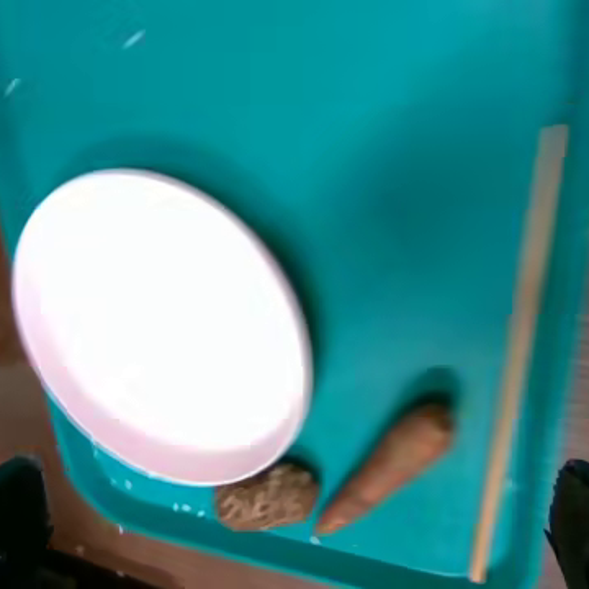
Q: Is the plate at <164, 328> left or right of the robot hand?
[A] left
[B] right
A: [A] left
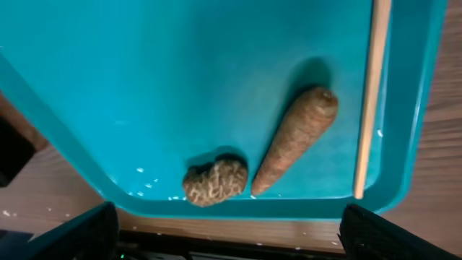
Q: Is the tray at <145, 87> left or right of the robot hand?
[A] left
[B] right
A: [A] left
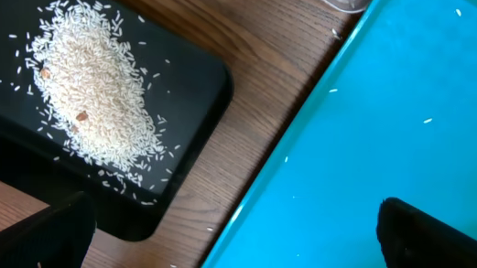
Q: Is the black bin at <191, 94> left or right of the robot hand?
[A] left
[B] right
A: [A] left
